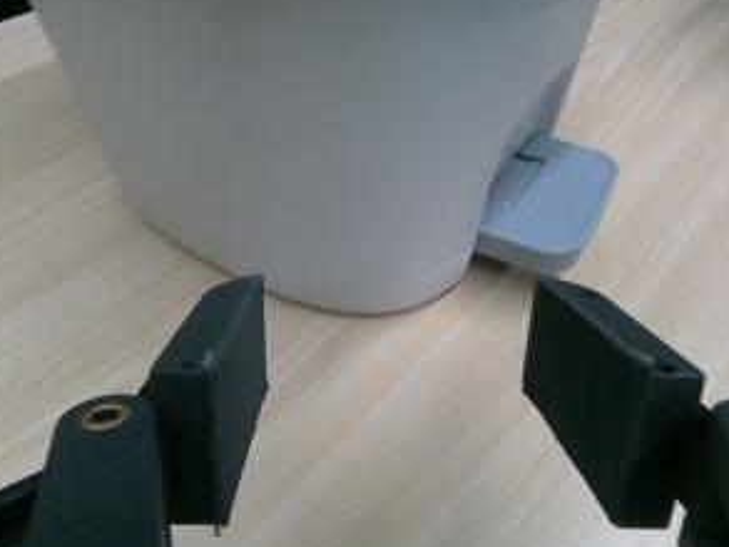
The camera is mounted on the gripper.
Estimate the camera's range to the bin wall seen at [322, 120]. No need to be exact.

14 centimeters

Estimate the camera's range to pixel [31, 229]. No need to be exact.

24 centimeters

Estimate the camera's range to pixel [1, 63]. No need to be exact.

35 centimeters

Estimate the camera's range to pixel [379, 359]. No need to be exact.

19 centimeters

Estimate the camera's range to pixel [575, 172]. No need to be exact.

21 centimeters

